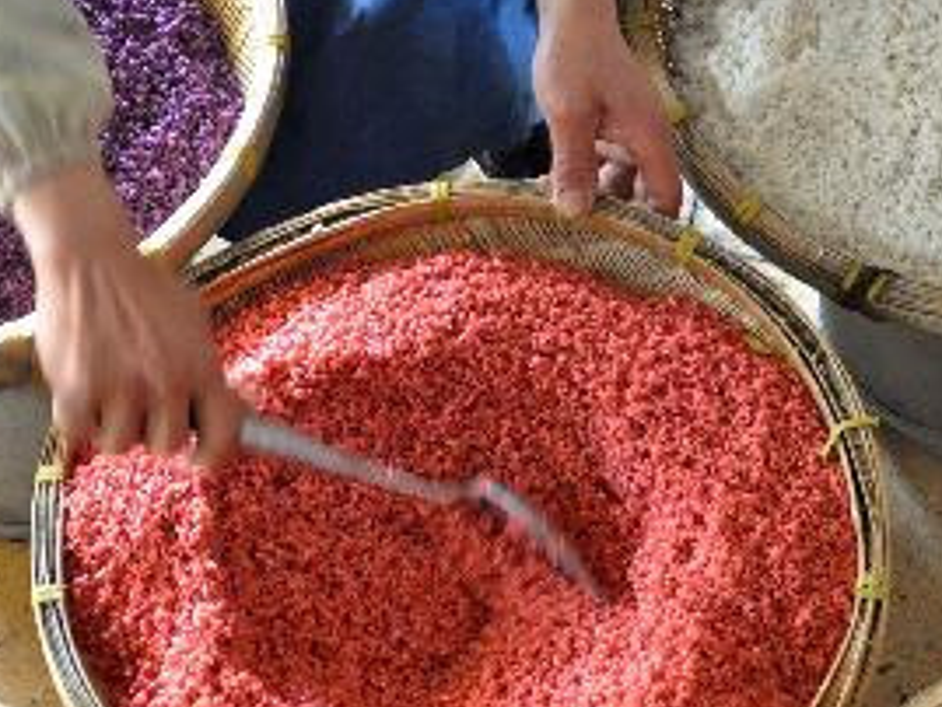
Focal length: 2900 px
Q1. Estimate the camera's range to the pile of colored rice at x=456, y=617.
A1. 1.71 m.

Q2. The pile of colored rice at x=456, y=617 and the woven bamboo basket at x=628, y=267: distance?
A2. 0.24 m.

